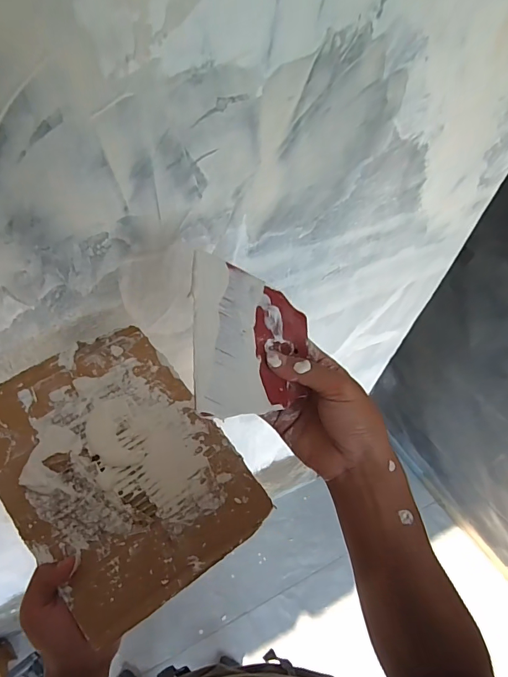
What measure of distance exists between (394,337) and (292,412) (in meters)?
0.646

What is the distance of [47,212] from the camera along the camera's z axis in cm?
36.3

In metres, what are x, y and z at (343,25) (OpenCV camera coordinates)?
(0.070, -0.252, 0.420)

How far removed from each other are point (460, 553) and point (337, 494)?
1.473 m

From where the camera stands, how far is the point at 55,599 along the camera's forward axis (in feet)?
0.876

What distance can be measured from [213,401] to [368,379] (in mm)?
800

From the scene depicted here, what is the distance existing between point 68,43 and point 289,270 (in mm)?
352

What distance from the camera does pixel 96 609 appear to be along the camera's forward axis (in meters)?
0.274

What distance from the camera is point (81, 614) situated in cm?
27.0

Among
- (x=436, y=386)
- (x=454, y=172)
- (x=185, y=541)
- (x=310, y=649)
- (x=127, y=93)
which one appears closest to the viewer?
(x=185, y=541)

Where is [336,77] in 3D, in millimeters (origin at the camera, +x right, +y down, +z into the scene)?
(70, -228, 447)

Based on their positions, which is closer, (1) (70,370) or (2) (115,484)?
(2) (115,484)

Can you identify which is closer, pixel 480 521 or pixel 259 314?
pixel 259 314

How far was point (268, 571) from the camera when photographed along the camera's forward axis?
1.298m

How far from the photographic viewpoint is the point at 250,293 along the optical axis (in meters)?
0.340

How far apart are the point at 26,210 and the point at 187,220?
0.517ft

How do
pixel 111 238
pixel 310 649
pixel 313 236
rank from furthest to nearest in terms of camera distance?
pixel 310 649 > pixel 313 236 > pixel 111 238

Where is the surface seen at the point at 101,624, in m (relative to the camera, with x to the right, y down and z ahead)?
(-0.119, 0.224, 0.269)

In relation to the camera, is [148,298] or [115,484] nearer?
[115,484]

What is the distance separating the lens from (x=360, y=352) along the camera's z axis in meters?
0.911

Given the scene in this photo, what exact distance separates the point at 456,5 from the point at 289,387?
393 millimetres

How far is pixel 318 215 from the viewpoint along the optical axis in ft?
1.831

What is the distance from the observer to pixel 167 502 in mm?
325
